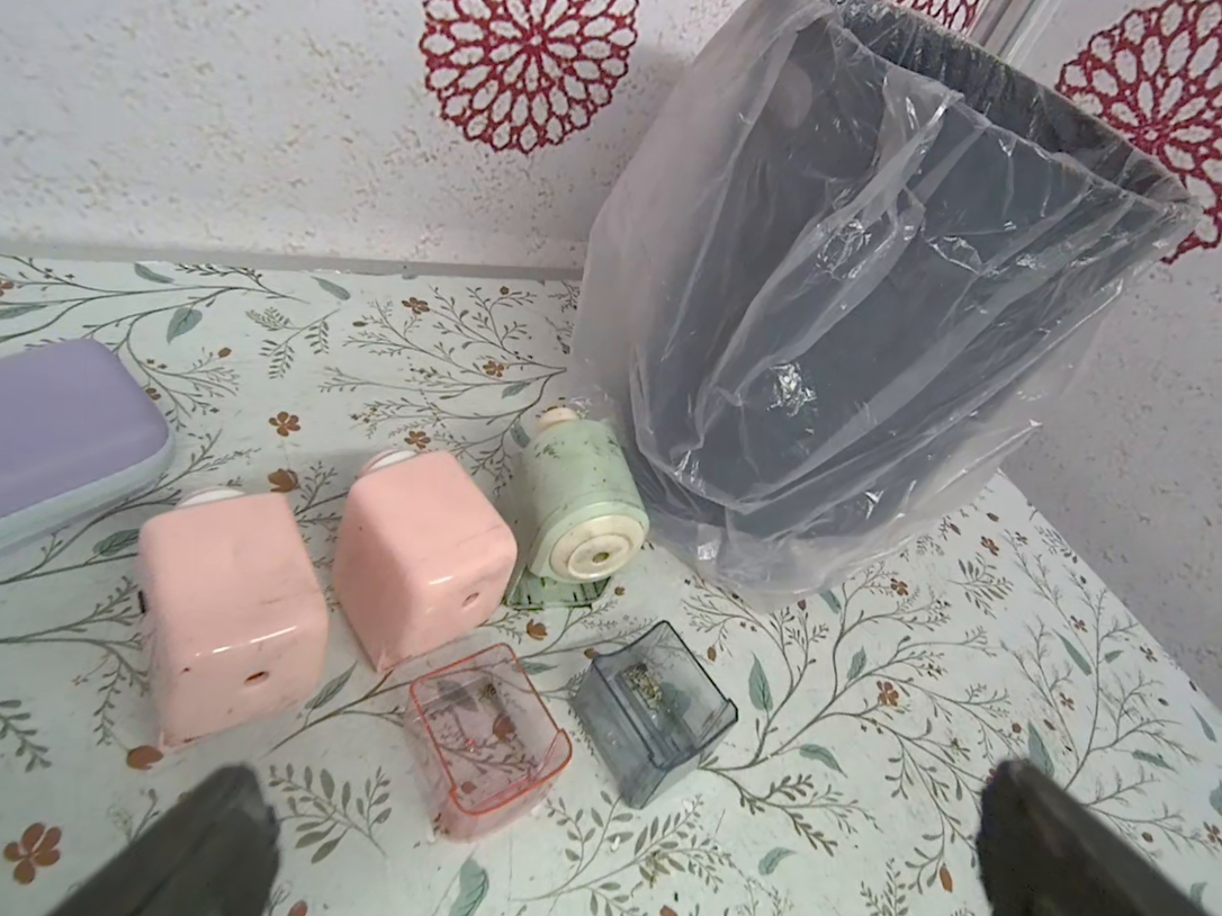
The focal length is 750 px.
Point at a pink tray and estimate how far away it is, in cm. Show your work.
Pixel: (486, 736)
Edge pixels: (434, 760), (550, 712)
Size in the image = √((550 - 434)² + (760 - 712)²) = 126 px
Real size ≈ 5.5 cm
Depth = focal length · real size / size in the image = 750 · 5.5 / 126 = 32.7 cm
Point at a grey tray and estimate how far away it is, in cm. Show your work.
Pixel: (655, 711)
Edge pixels: (601, 652), (689, 767)
Size in the image = √((689 - 601)² + (767 - 652)²) = 145 px
Real size ≈ 6.5 cm
Depth = focal length · real size / size in the image = 750 · 6.5 / 145 = 33.6 cm
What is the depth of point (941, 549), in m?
0.561
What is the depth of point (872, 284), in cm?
32.9
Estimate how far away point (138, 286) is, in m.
0.453
